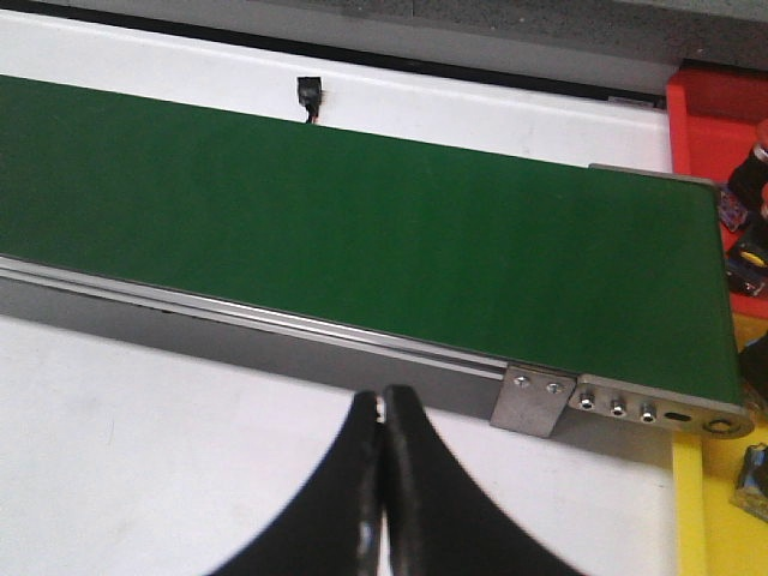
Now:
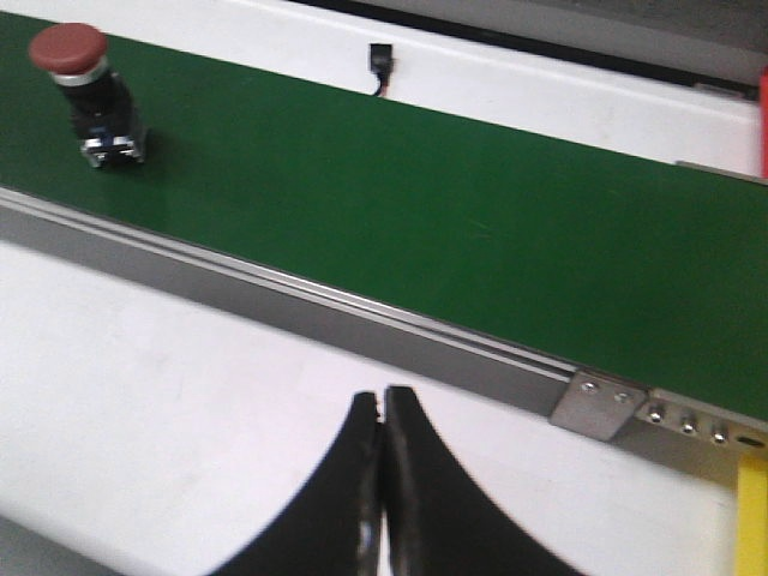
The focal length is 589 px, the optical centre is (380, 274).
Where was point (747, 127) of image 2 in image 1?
[656, 133]
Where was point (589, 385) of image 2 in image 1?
[521, 379]
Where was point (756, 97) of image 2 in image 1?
[664, 106]
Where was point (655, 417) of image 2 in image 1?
[586, 402]
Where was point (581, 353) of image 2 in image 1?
[515, 350]
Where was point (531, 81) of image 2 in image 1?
[454, 103]
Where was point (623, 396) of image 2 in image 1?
[554, 386]
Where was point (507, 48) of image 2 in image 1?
[430, 75]
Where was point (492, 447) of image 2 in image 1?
hidden
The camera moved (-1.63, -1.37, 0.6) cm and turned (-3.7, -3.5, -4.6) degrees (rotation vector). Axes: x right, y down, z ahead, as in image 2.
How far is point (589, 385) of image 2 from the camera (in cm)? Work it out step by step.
In image 1: (521, 379)
Lens distortion: small
With the camera's turn undone = (521, 379) rotated by (3.7, 3.5, 4.6) degrees = (551, 354)
Parallax in x = 551 − 589 = -38 px
Pixels from centre = 551 − 380 = 171 px
Depth = (focal length × move right − pixels from centre × move ahead) ÷ parallax = (589 × (-1.63) − 171 × 0.6) ÷ (-38) = (-960.07 − 102.6) ÷ (-38) = -1062.67 ÷ (-38) = 28.0 cm
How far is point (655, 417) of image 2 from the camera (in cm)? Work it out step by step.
In image 1: (586, 402)
Lens distortion: small
With the camera's turn undone = (586, 402) rotated by (3.7, 3.5, 4.6) degrees = (615, 383)
Parallax in x = 615 − 655 = -40 px
Pixels from centre = 615 − 380 = 235 px
Depth = (focal length × move right − pixels from centre × move ahead) ÷ parallax = (589 × (-1.63) − 235 × 0.6) ÷ (-40) = (-960.07 − 141) ÷ (-40) = -1101.07 ÷ (-40) = 27.5 cm
